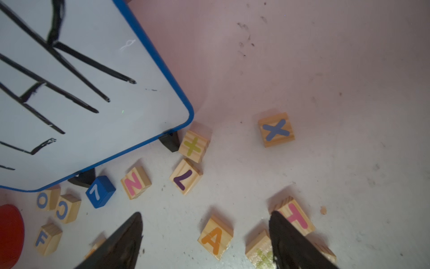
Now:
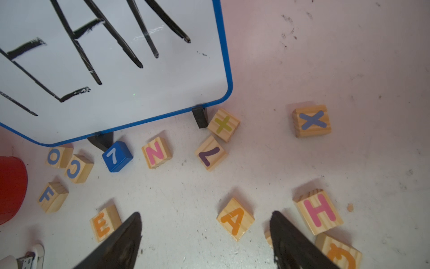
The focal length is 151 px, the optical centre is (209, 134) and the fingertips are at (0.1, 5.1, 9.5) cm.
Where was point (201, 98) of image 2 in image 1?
[166, 125]
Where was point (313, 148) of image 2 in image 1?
[282, 155]
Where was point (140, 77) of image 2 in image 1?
[97, 120]
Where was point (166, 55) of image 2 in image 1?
[116, 98]
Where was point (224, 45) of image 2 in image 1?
[171, 79]
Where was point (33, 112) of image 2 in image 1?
[9, 167]
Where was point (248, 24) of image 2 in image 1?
[206, 39]
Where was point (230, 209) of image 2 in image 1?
[208, 230]
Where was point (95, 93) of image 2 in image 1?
[61, 141]
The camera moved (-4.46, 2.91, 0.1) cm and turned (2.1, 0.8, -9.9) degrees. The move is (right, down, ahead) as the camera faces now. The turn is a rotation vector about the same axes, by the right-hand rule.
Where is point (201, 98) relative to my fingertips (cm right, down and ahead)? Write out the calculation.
Same point in image 1: (166, 125)
Lens distortion: small
Corrected for the turn = (166, 125) rotated by (-2.1, -0.8, 9.9) degrees = (166, 123)
Parallax in x = 166 - 201 = -35 px
Pixels from centre = 166 - 209 = -43 px
Depth = (focal length × move right - pixels from centre × move ahead) / parallax = (151 × (-4.46) - (-43) × 0.1) / (-35) = (-673.46 - (-4.3)) / (-35) = -669.16 / (-35) = 19.1 cm
Right of the camera ≈ -1.0 cm
Down from the camera ≈ -4.2 cm
From the fingertips = (right, down, depth) - fingertips = (-1.0, -4.2, 19.1) - (0.1, 5.1, 9.5) = (-1.1, -9.3, 9.6) cm
Would the fingertips close on that exact spot? no
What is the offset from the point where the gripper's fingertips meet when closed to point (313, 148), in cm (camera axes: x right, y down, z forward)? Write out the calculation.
Same point in image 1: (282, 155)
Lens distortion: small
Corrected for the turn = (282, 155) rotated by (-2.1, -0.8, 9.9) degrees = (275, 173)
Parallax in x = 275 - 313 = -38 px
Pixels from centre = 275 - 209 = 66 px
Depth = (focal length × move right - pixels from centre × move ahead) / parallax = (151 × (-4.46) - 66 × 0.1) / (-38) = (-673.46 - 6.6) / (-38) = -680.06 / (-38) = 17.9 cm
Right of the camera ≈ 12.5 cm
Down from the camera ≈ 1.5 cm
From the fingertips = (right, down, depth) - fingertips = (12.5, 1.5, 17.9) - (0.1, 5.1, 9.5) = (12.4, -3.6, 8.4) cm
Would the fingertips close on that exact spot? no
